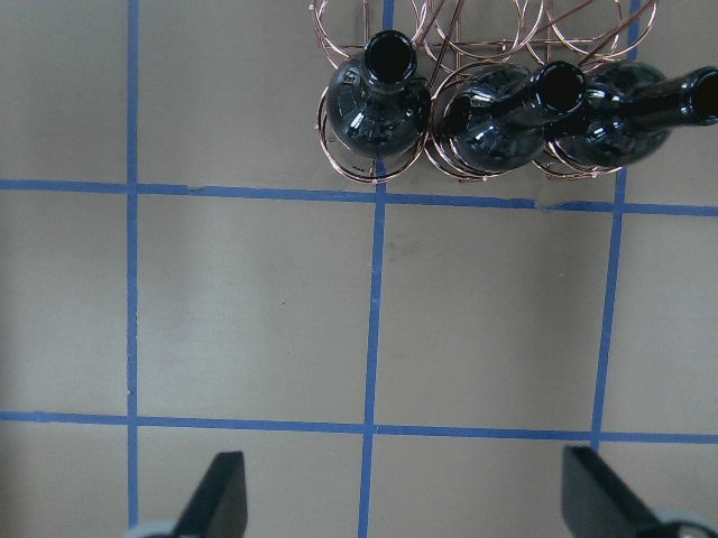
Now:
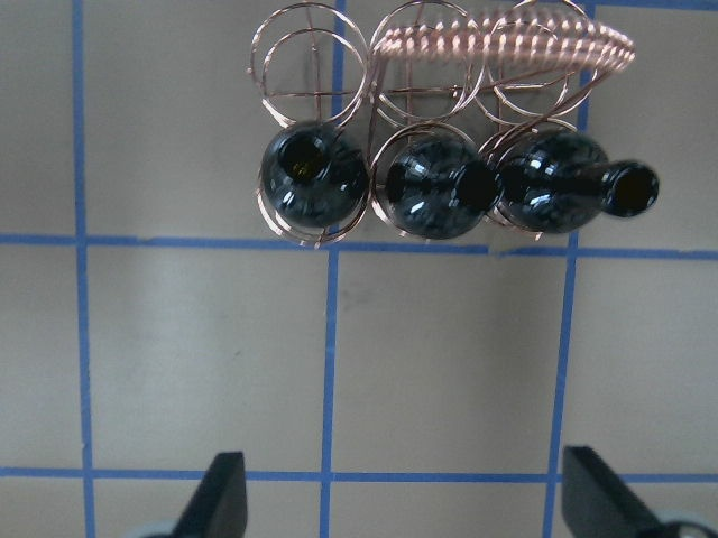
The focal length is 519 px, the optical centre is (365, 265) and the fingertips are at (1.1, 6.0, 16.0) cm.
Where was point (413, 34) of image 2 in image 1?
out of view
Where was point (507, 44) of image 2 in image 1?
out of view
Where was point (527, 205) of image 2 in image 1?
[590, 137]
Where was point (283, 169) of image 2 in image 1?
[359, 85]
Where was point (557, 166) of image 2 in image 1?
[621, 93]
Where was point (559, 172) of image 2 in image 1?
[624, 98]
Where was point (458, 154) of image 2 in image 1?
[523, 80]
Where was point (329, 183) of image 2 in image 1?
[397, 107]
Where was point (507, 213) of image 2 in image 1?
[564, 152]
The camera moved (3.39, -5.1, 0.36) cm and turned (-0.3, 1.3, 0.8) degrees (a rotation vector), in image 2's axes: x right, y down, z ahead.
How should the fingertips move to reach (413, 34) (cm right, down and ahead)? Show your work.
Match in image 1: out of view, so can't triangulate
Estimated depth ≈ 18.3 cm
Right of the camera = (x - centre x) * depth / focal length = (413 - 365) * 18.3 / 519 = 1.7 cm
Down from the camera = (y - centre y) * depth / focal length = (34 - 265) * 18.3 / 519 = -8.1 cm
From the fingertips = (right, down, depth) - fingertips = (1.7, -8.1, 18.3) - (1.1, 6.0, 16.0) = (0.6, -14.1, 2.3) cm
Between the fingers? no
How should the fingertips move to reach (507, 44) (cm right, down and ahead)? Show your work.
Match in image 1: out of view, so can't triangulate
Estimated depth ≈ 18.2 cm
Right of the camera = (x - centre x) * depth / focal length = (507 - 365) * 18.2 / 519 = 5.0 cm
Down from the camera = (y - centre y) * depth / focal length = (44 - 265) * 18.2 / 519 = -7.7 cm
From the fingertips = (right, down, depth) - fingertips = (5.0, -7.7, 18.2) - (1.1, 6.0, 16.0) = (3.9, -13.7, 2.2) cm
Between the fingers? no
